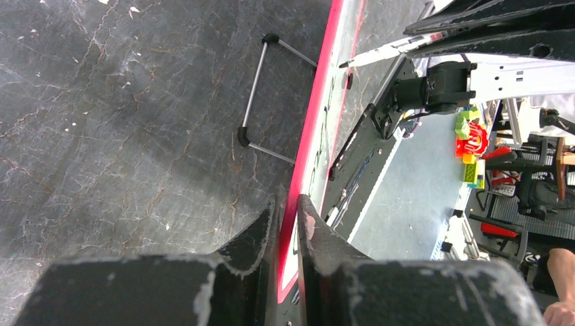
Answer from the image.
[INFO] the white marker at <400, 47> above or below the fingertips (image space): above
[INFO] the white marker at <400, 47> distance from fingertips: 14.2 cm
